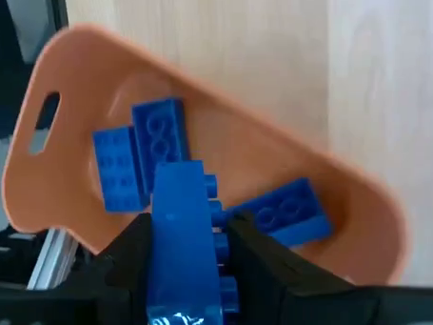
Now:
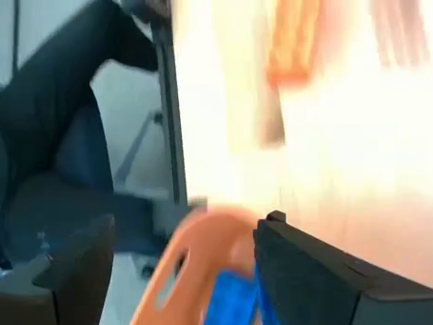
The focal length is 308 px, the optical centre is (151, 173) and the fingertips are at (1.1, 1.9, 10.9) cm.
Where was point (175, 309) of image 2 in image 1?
[55, 154]
